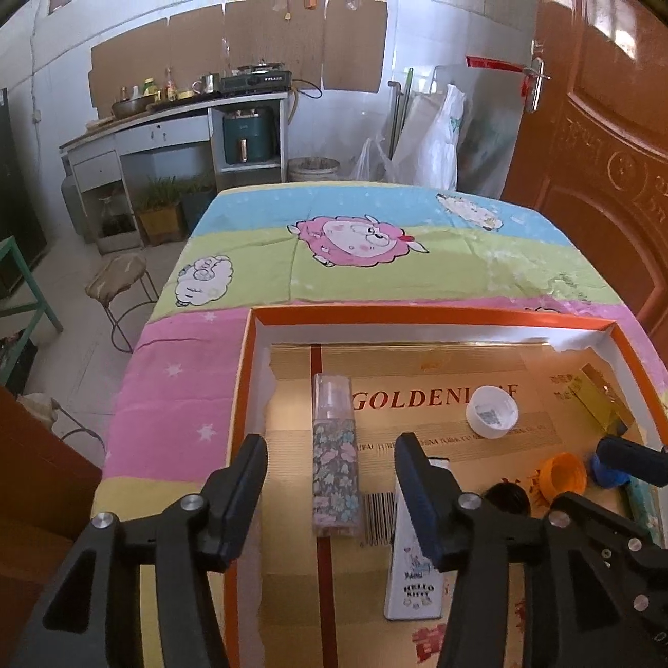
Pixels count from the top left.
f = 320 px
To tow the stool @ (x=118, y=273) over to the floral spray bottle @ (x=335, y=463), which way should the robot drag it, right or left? right
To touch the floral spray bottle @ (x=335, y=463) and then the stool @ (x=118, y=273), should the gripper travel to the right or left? left
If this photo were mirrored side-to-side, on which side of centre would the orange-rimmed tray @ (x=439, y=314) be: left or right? left
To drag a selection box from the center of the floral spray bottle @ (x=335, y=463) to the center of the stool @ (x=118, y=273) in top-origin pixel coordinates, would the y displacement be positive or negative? negative
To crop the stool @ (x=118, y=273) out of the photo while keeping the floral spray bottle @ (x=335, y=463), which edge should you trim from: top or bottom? top
